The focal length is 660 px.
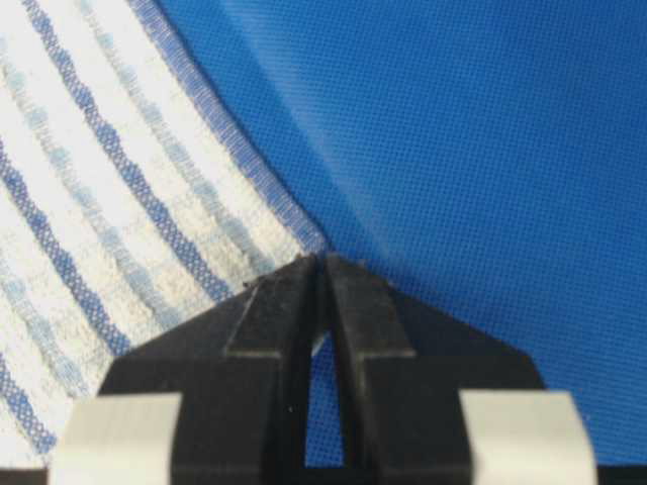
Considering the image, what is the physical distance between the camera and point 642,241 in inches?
5.83

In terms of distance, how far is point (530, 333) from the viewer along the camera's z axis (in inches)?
6.22

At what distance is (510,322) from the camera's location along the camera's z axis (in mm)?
162

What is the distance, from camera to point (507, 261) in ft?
0.482

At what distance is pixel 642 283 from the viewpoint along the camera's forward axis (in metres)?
0.147

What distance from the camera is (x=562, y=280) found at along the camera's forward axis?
14.6cm

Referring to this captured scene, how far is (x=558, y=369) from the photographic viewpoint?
6.19 inches
